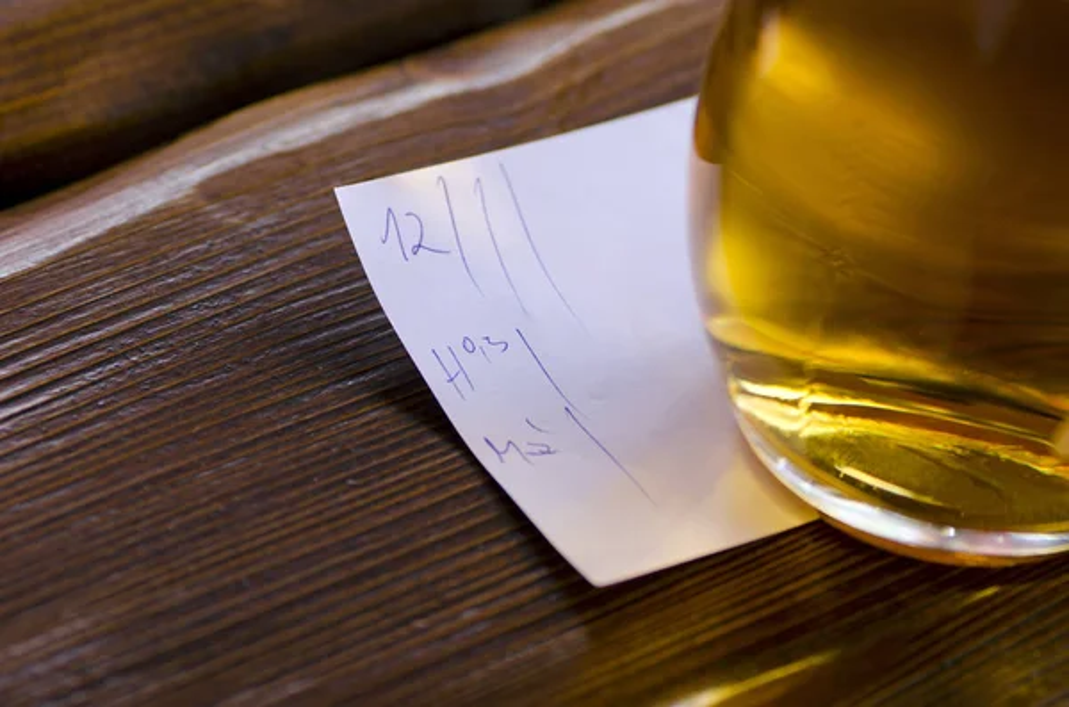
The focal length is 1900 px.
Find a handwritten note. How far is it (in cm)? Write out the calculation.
Pixel: (572, 341)
Edge pixels: (469, 159), (697, 554)
Span in the image = √((697 − 469)² + (554 − 159)²) = 456 px
True span ≈ 8.0 cm
Distance = focal length × true span ÷ span in the image = 1900 × 8.0 ÷ 456 = 33.3 cm
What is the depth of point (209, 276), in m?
0.344
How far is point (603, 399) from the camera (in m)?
0.323
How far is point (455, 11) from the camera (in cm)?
42.1
